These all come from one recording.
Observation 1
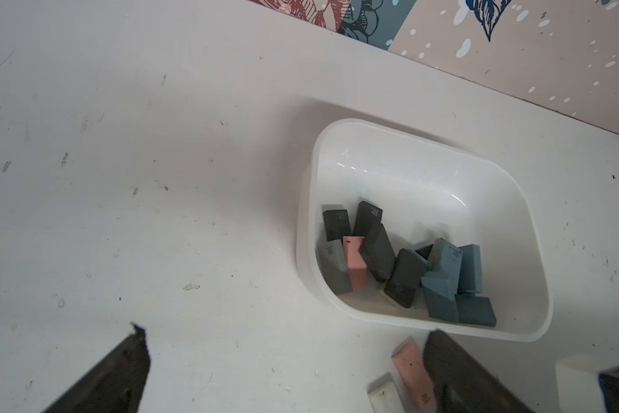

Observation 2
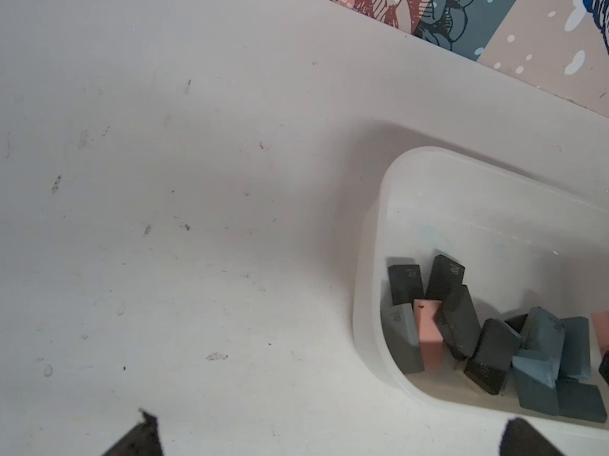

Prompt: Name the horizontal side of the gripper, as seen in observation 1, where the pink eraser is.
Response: Right

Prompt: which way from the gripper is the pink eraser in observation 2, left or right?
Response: Right

